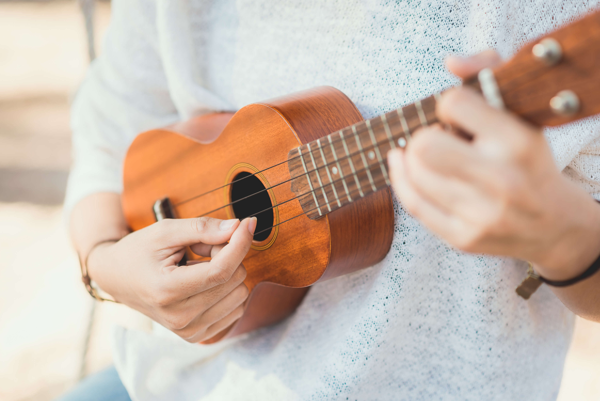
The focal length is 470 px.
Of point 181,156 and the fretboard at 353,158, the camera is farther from point 181,156.
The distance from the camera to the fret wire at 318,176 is 33.1 centimetres.
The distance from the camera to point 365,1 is 37.5 centimetres.
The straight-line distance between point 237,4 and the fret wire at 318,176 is 23.6 centimetres.
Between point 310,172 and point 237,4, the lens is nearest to point 310,172.
